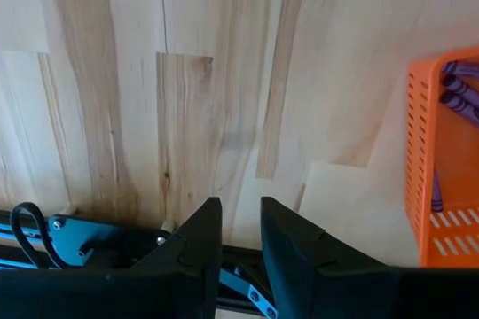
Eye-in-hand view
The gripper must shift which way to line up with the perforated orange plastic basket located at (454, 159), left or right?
right
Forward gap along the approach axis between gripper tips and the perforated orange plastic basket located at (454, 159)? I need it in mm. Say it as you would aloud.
one hundred nine millimetres
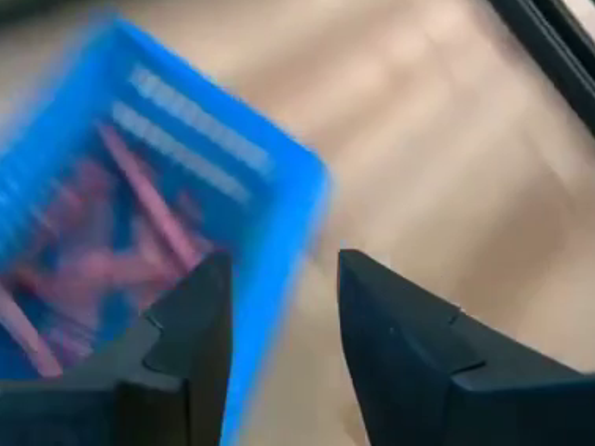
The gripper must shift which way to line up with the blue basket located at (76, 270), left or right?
left
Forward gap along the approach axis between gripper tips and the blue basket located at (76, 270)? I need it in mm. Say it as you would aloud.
eighty-nine millimetres
